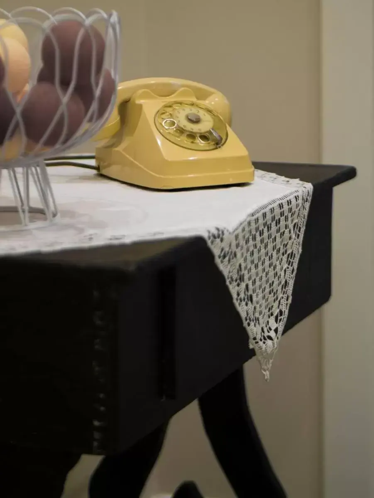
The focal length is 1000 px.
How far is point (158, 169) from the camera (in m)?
1.334
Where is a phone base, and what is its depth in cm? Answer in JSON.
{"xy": [174, 180], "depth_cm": 132.6}
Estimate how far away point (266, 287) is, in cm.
120.3
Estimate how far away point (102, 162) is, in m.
1.460
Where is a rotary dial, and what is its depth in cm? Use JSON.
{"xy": [191, 125], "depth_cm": 142.7}
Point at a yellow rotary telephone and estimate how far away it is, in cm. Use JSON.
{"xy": [171, 137], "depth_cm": 138.7}
